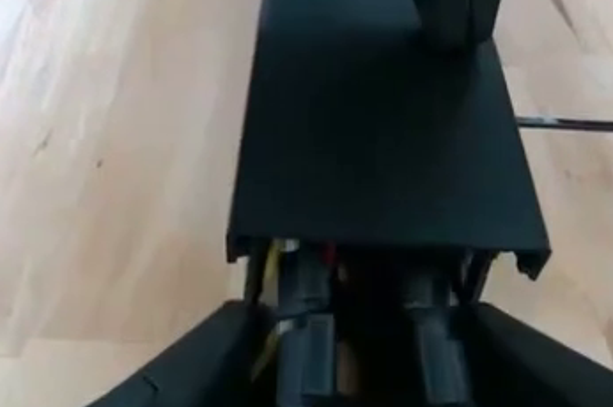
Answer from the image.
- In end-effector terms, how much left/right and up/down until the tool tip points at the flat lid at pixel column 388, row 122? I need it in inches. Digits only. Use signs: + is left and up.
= (-0.2, 1.5)
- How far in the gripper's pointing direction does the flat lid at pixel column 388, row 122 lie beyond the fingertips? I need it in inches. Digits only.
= 0.6
